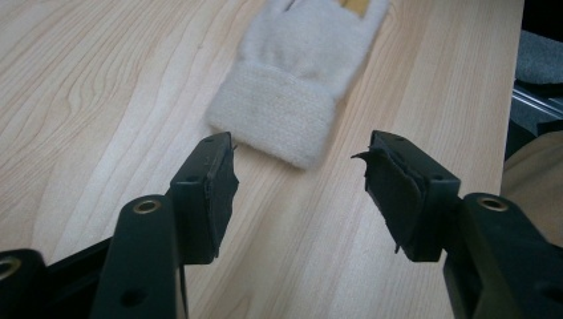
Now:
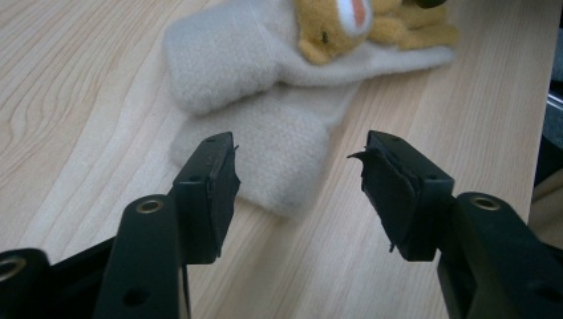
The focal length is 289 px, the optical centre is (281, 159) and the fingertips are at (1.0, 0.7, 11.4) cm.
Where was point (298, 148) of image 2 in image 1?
[311, 113]
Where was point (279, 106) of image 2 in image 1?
[294, 80]
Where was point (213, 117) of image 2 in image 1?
[239, 89]
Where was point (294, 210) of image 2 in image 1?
[309, 162]
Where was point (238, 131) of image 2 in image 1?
[262, 99]
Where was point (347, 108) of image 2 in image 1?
[348, 83]
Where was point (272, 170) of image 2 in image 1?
[291, 130]
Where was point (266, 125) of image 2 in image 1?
[284, 94]
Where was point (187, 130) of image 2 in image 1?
[220, 99]
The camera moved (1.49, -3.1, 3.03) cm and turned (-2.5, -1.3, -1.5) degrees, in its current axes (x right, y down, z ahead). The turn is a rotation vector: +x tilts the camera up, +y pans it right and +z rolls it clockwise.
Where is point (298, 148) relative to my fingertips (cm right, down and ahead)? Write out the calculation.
In image 1: (311, 113)
Lens distortion: small
Without the rotation = (311, 113) rotated by (2.5, 1.3, 1.5) degrees = (319, 101)
Disparity in y = 101 - 148 = -47 px
Pixels from centre = 101 - 159 = -58 px
Depth = (focal length × move down - pixels from centre × move ahead) / disparity = (289 × (-3.1) - (-58) × 3.03) / (-47) = (-895.9 - (-175.74)) / (-47) = -720.16 / (-47) = 15.3 cm
Right of the camera = (x - centre x) × depth / focal length = (298 - 281) × 15.3 / 289 = 0.9 cm
Down from the camera = (y - centre y) × depth / focal length = (148 - 159) × 15.3 / 289 = -0.6 cm
From the fingertips = (right, down, depth) - fingertips = (0.9, -0.6, 15.3) - (1.0, 0.7, 11.4) = (-0.1, -1.3, 3.9) cm
Would closing now pinch that exact spot? no
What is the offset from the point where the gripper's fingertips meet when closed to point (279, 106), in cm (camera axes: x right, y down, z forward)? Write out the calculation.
In image 1: (294, 80)
Lens distortion: small
Without the rotation = (294, 80) rotated by (2.5, 1.3, 1.5) degrees = (303, 67)
Disparity in y = 67 - 106 = -39 px
Pixels from centre = 67 - 159 = -92 px
Depth = (focal length × move down - pixels from centre × move ahead) / disparity = (289 × (-3.1) - (-92) × 3.03) / (-39) = (-895.9 - (-278.76)) / (-39) = -617.14 / (-39) = 15.8 cm
Right of the camera = (x - centre x) × depth / focal length = (279 - 281) × 15.8 / 289 = -0.1 cm
Down from the camera = (y - centre y) × depth / focal length = (106 - 159) × 15.8 / 289 = -2.9 cm
From the fingertips = (right, down, depth) - fingertips = (-0.1, -2.9, 15.8) - (1.0, 0.7, 11.4) = (-1.1, -3.6, 4.4) cm
Would closing now pinch that exact spot? no
